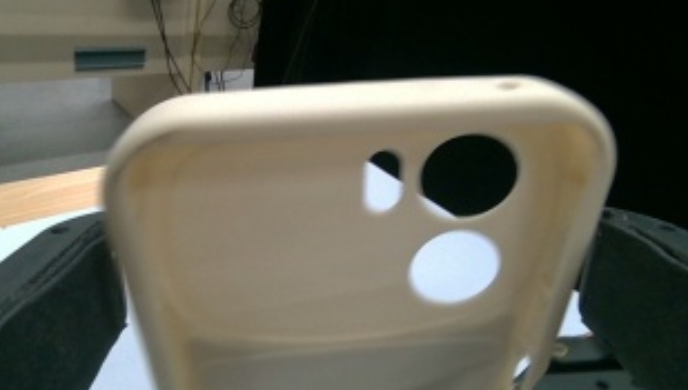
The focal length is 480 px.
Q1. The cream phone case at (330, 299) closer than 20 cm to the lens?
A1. yes

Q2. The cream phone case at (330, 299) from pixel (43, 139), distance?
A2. 189.6 cm

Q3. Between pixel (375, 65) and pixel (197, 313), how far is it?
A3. 156.7 cm

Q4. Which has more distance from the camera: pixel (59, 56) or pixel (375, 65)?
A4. pixel (375, 65)

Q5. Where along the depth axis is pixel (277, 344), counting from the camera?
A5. 8.6 cm

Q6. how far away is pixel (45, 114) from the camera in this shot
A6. 177.9 cm

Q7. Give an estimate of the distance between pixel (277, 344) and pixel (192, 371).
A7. 1.6 cm

